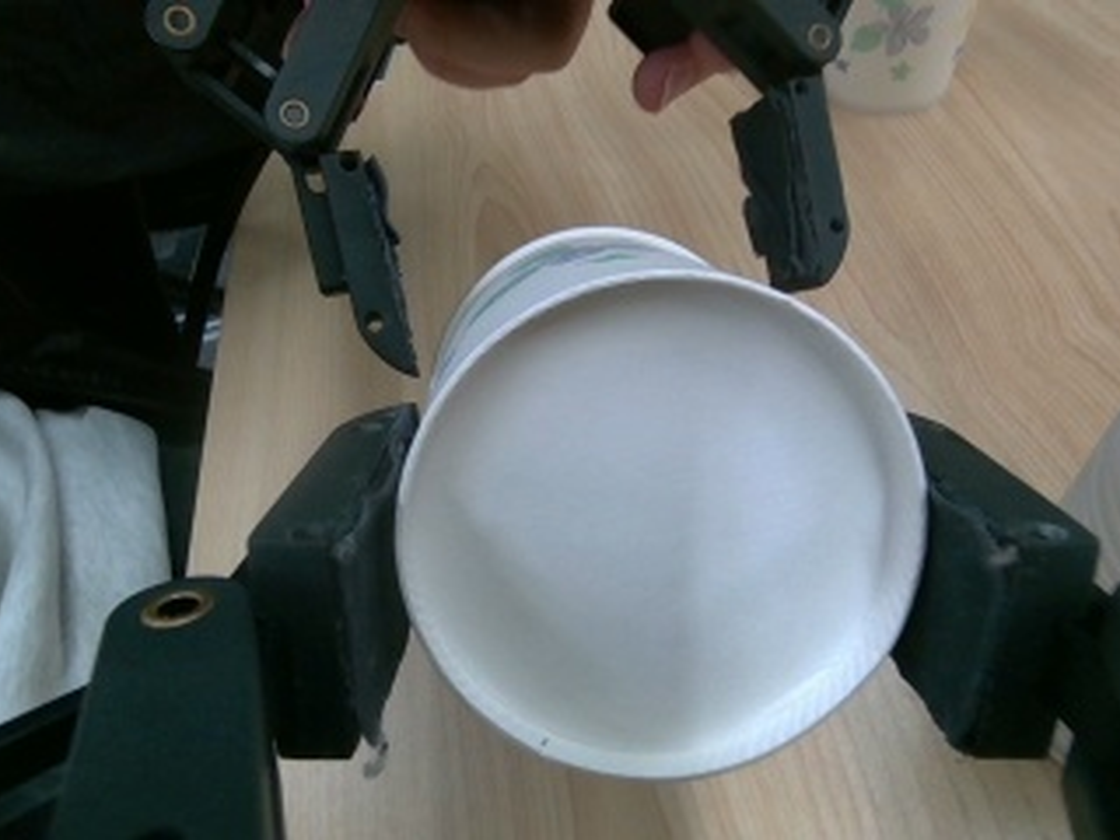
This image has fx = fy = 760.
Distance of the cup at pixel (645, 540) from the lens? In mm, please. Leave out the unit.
81
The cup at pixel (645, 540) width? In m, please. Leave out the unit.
0.055
